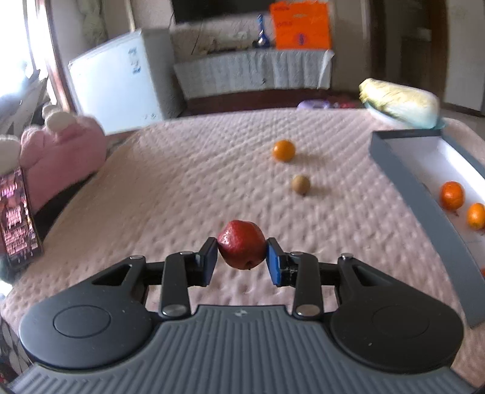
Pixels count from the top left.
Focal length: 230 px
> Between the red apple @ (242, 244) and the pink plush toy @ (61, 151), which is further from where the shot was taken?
the pink plush toy
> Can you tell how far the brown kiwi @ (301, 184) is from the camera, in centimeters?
~26.6 centimeters
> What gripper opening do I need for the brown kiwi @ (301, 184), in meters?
~0.026 meters
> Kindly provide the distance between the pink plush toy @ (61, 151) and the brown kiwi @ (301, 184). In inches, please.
~15.6 inches
